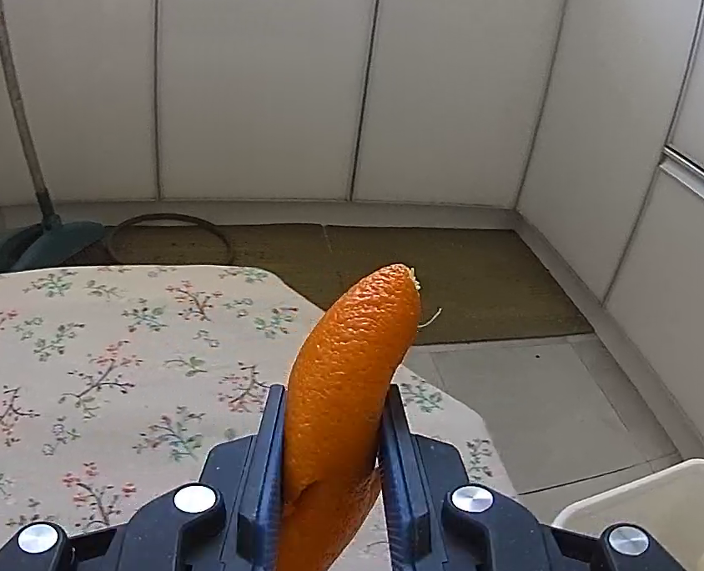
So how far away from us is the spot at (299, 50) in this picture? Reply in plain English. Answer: 87.7 cm or so.
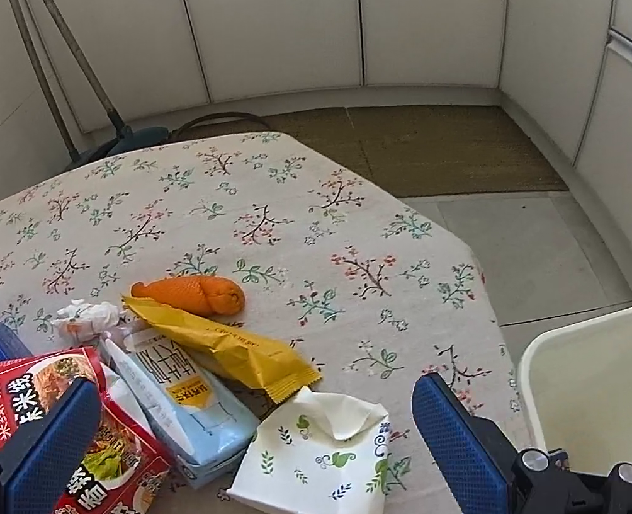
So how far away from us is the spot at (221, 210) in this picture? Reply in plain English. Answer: 36.9 cm or so.
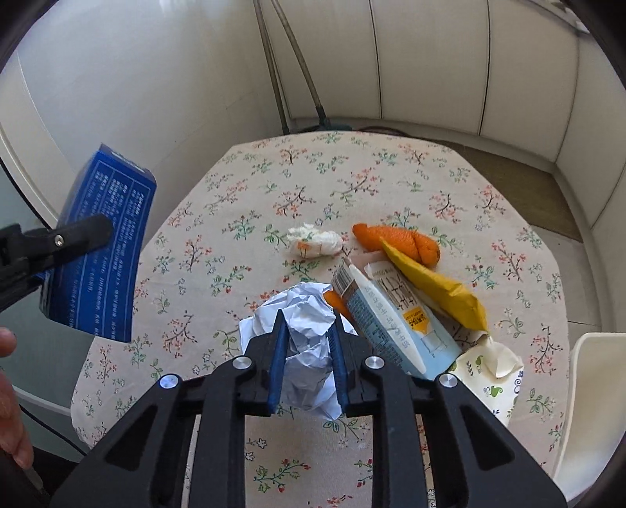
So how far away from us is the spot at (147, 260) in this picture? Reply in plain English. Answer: 31.4 cm or so.
